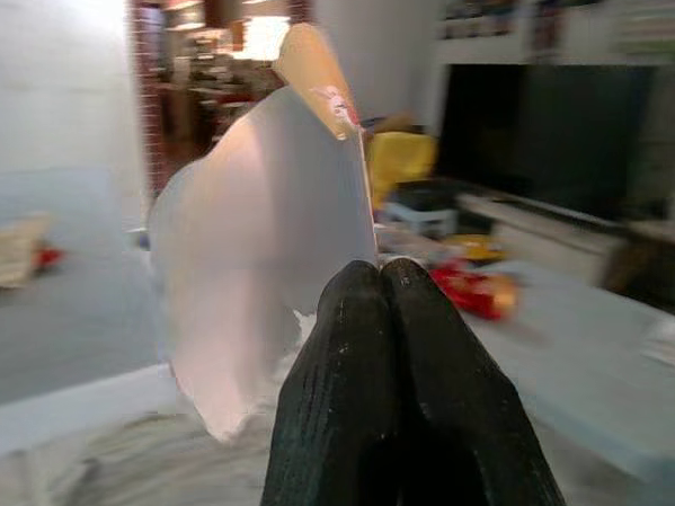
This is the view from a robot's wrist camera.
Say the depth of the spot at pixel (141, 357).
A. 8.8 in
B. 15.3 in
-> B
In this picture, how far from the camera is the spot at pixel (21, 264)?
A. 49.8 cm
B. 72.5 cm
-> A
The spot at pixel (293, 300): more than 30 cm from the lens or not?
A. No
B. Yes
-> A
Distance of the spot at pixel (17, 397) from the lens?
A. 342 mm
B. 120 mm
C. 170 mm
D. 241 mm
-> A
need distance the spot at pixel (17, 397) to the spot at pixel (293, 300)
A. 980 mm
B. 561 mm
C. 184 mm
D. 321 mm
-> D
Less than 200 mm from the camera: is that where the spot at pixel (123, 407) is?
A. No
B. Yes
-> A
